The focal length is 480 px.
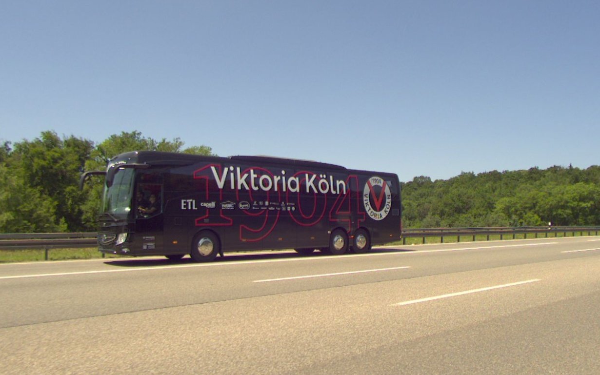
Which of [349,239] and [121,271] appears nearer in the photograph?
[121,271]

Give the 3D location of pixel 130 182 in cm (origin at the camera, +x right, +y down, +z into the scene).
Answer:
(-582, -16, 1640)

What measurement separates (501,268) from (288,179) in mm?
7681

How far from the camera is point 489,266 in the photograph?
1540 centimetres

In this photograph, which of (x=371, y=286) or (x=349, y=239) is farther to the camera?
(x=349, y=239)

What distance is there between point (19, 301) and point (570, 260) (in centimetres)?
1751

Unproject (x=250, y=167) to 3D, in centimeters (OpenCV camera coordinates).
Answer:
(-173, -69, 1701)

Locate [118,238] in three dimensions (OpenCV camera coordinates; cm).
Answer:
(-562, 152, 1473)

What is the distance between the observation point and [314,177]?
18.9 metres

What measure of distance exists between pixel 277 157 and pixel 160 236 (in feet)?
17.8

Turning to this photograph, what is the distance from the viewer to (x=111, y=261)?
15695 millimetres

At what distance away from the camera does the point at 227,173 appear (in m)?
16.3

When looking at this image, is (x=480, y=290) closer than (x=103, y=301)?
No

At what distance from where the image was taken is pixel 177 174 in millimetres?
14934

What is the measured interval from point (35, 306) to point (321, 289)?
5157 mm

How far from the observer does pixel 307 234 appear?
18132mm

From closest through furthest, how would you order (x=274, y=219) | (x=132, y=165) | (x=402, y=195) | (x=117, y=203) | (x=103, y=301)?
1. (x=103, y=301)
2. (x=132, y=165)
3. (x=117, y=203)
4. (x=274, y=219)
5. (x=402, y=195)

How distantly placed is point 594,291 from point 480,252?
1115cm

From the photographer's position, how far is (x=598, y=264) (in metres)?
16.4

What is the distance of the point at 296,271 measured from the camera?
512 inches

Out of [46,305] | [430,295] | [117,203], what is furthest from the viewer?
[117,203]

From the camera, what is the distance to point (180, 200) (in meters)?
14.9

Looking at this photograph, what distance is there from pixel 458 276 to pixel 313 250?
29.8ft
